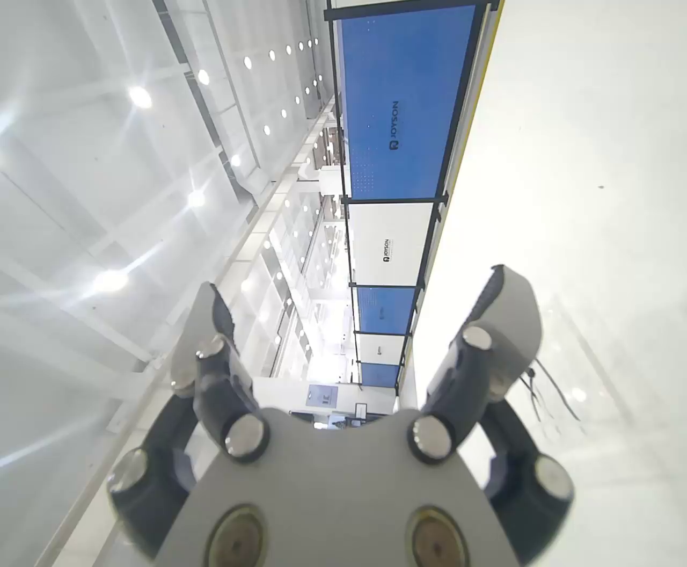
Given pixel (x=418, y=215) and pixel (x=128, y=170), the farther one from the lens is pixel (x=128, y=170).
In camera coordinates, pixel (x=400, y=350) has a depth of 392 cm.
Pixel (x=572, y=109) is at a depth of 18 cm.
